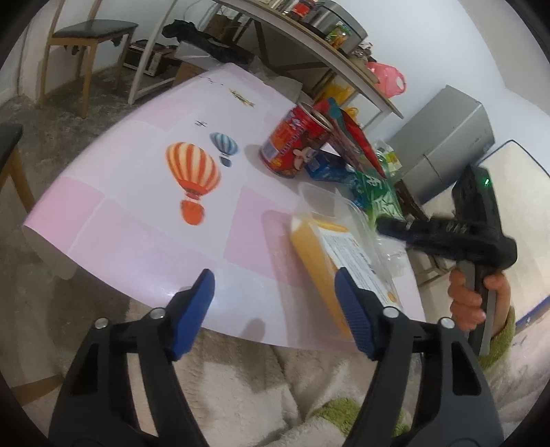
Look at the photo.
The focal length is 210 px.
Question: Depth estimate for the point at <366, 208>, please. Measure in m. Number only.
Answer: 0.359

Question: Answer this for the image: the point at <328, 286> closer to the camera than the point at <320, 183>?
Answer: Yes.

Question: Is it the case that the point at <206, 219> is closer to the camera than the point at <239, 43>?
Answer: Yes.

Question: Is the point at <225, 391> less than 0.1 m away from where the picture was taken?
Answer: No.

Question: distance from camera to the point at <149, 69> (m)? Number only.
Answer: 0.975

